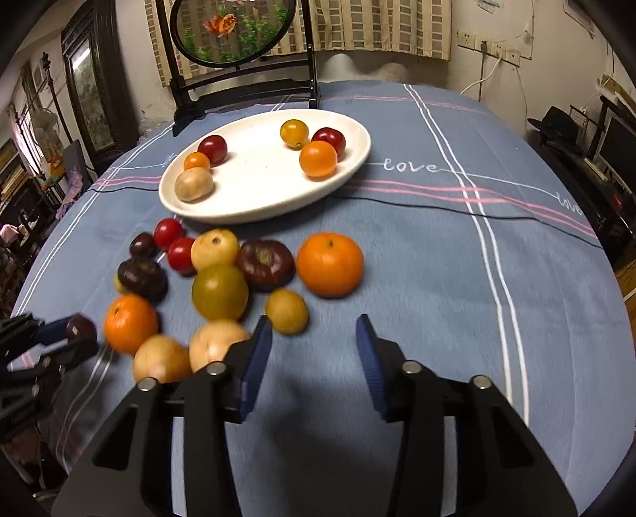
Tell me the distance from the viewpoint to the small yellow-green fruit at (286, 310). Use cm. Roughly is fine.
roughly 14 cm
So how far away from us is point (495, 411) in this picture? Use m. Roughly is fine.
roughly 0.05 m
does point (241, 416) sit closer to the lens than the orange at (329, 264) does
yes
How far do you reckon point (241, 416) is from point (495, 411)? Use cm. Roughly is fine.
roughly 8 cm
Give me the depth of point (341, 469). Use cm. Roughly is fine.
roughly 9 cm
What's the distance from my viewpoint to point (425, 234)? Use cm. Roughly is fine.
roughly 19 cm
